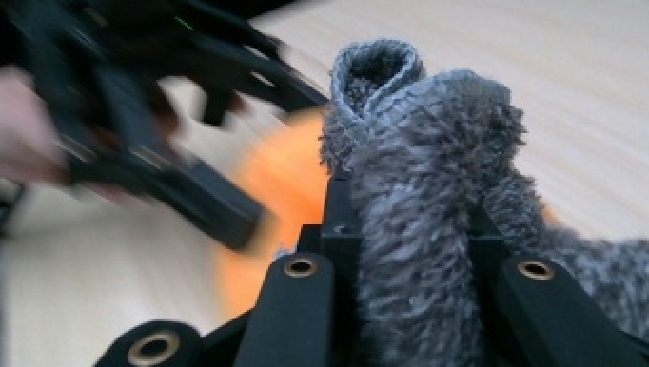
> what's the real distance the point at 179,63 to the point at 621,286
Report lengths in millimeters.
about 189 millimeters
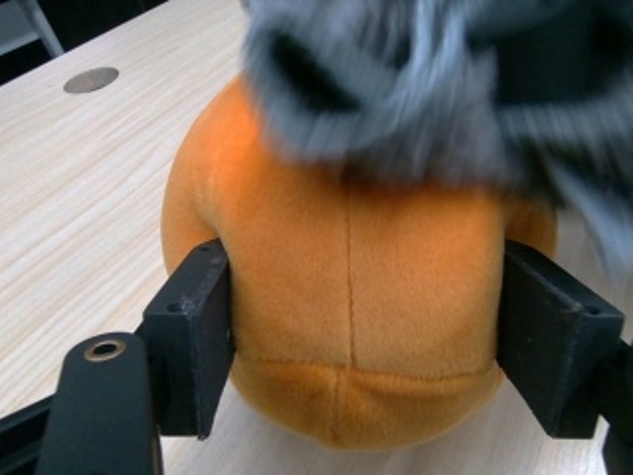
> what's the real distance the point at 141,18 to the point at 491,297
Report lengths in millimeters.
about 540 millimeters
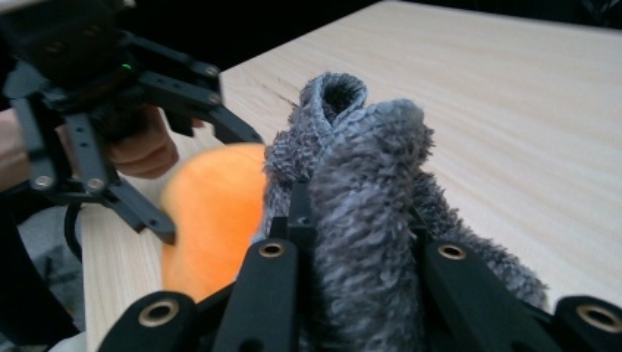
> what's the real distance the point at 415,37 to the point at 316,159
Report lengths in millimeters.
about 468 millimeters
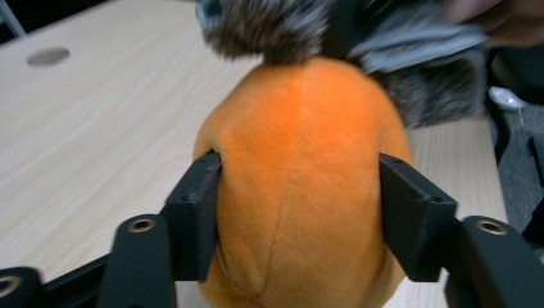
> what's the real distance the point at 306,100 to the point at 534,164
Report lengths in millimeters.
about 1471 millimeters
